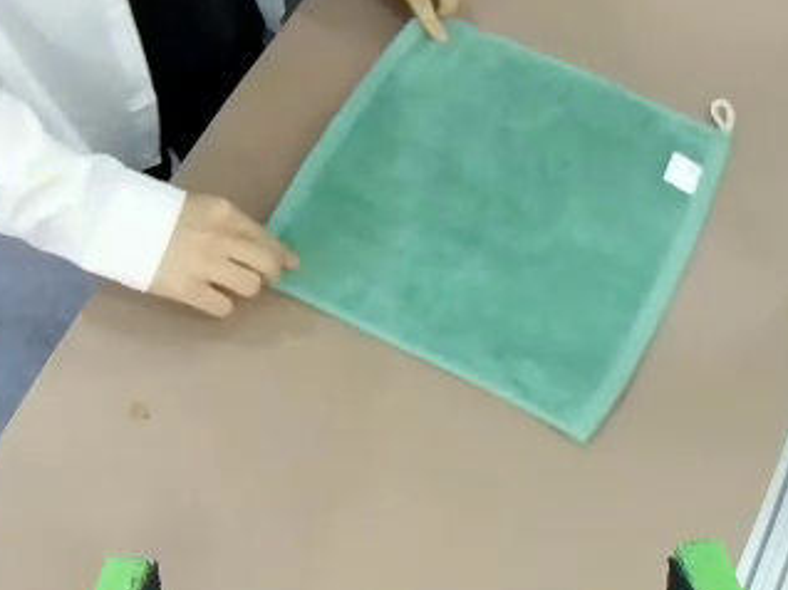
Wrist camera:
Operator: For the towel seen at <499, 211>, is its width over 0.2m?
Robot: Yes.
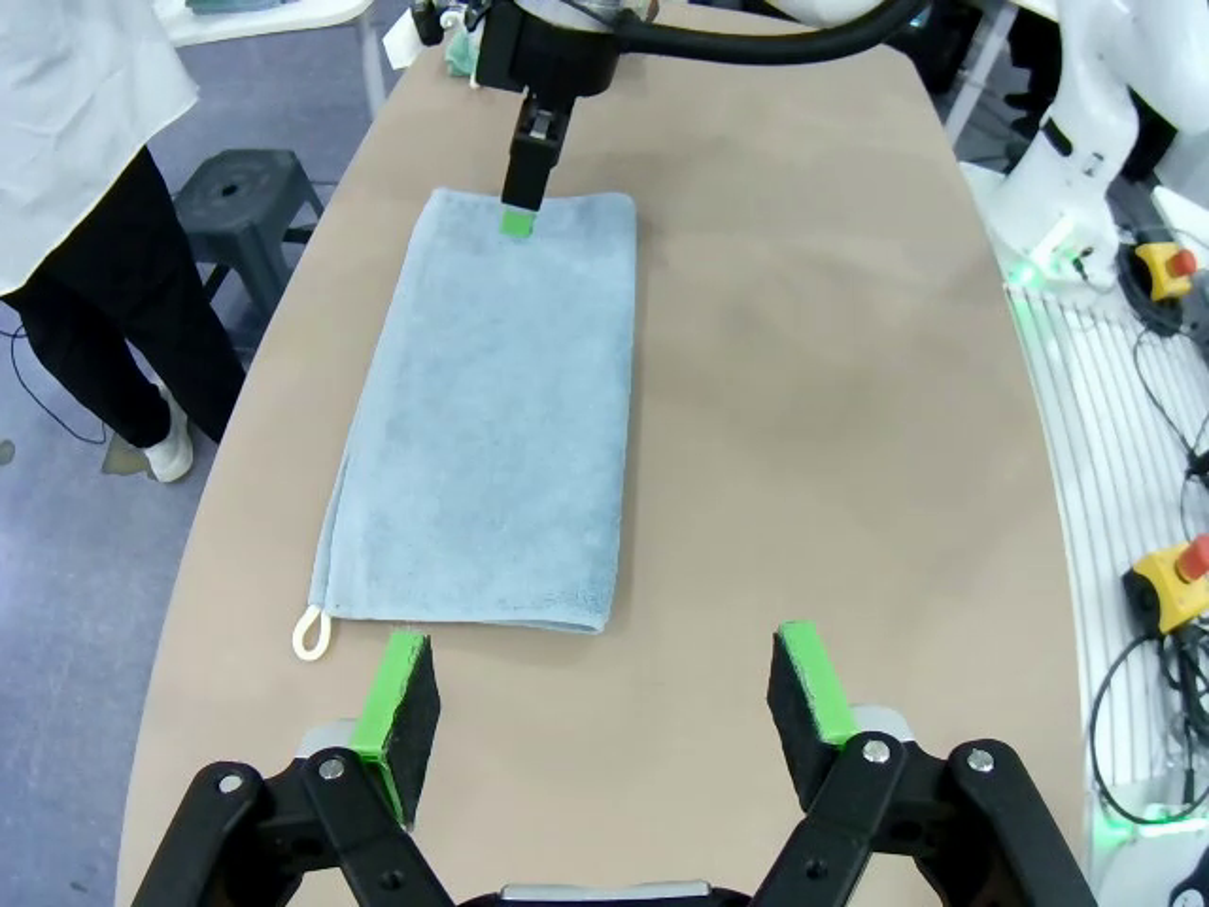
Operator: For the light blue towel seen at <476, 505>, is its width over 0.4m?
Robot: No.
